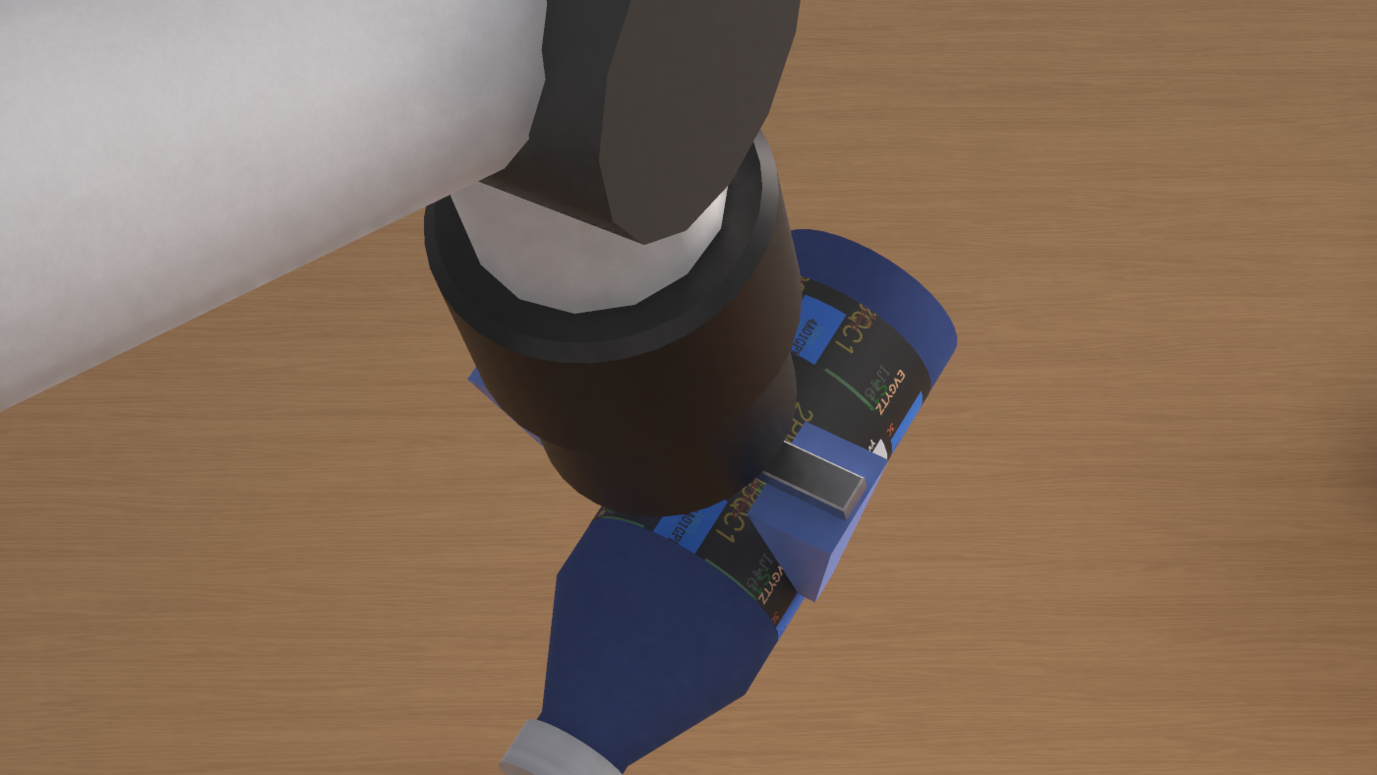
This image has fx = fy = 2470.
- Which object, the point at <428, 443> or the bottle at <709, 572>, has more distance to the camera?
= point at <428, 443>
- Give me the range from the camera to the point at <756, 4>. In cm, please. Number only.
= 44.5
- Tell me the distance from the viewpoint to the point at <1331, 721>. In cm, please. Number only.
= 206.8
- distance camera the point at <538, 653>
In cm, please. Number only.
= 212.3
